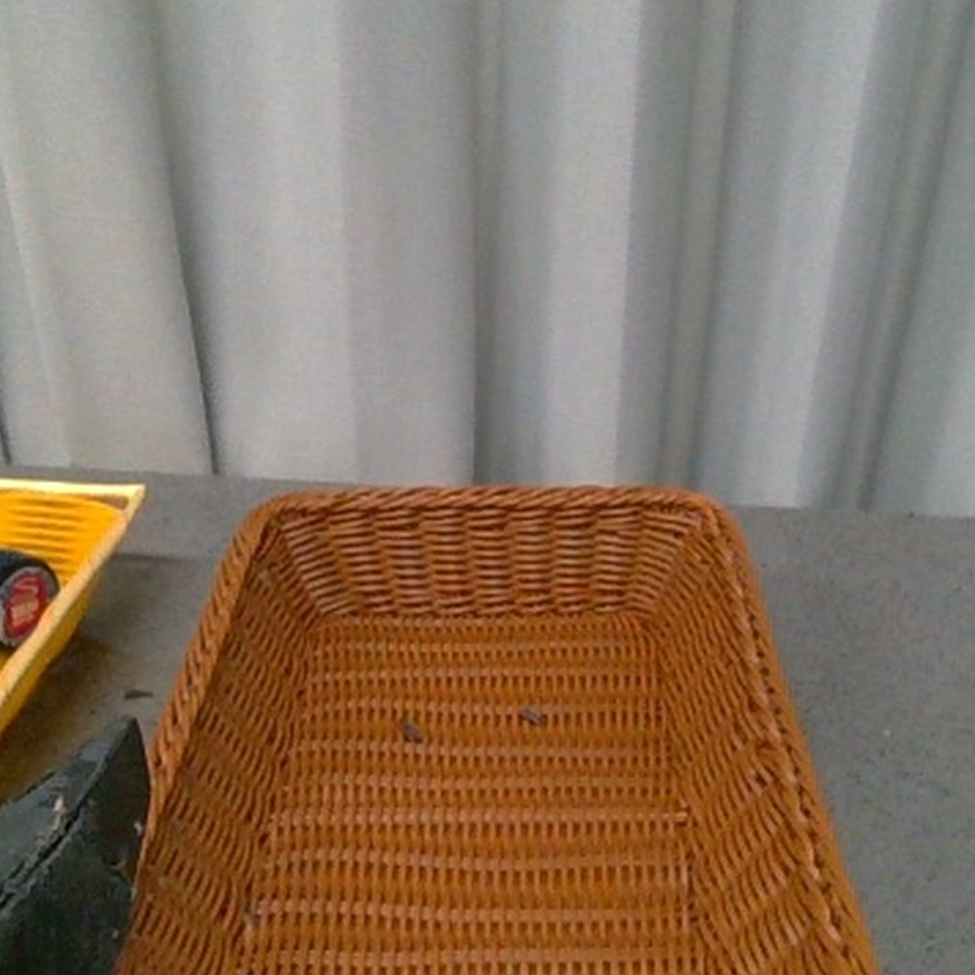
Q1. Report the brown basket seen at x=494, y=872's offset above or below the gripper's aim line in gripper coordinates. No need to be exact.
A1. down 26 cm

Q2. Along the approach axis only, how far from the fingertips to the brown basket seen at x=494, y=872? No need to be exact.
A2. 21 cm

